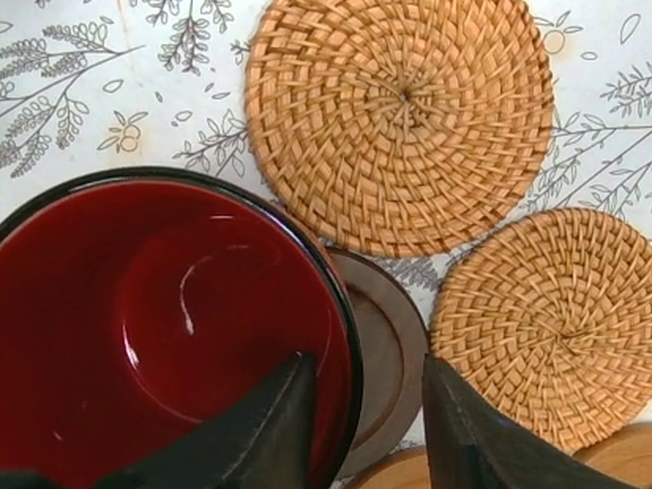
Operator question: is the red cup at (134, 325) to the gripper's left in this view? (yes/no) yes
From the jaws, how far left or right is the dark brown coaster at (387, 360)? In meters, please. right by 0.006 meters
Along the approach direction, how far is the dark brown coaster at (387, 360) past the fingertips? In meters, please. around 0.045 meters
